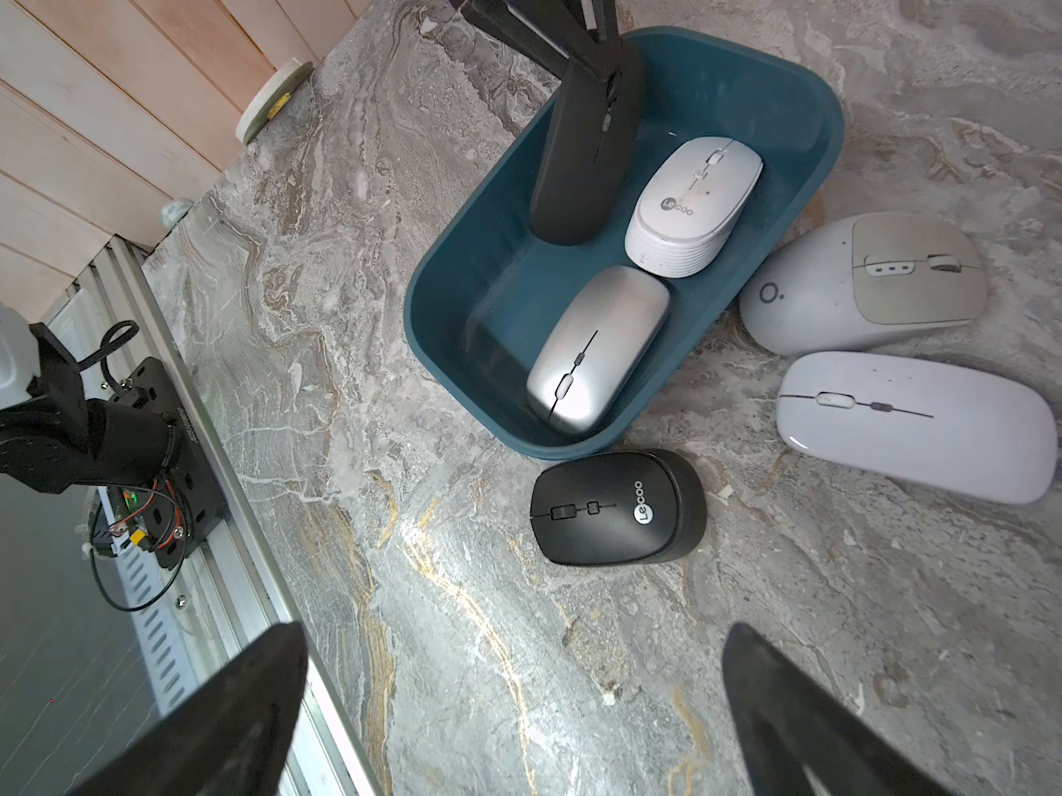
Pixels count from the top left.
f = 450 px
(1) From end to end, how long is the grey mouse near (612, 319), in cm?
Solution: 11 centimeters
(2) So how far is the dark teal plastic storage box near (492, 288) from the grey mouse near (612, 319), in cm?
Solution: 10 centimeters
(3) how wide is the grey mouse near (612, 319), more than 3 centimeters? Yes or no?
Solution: yes
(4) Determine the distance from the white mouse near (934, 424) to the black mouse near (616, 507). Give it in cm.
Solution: 15 centimeters
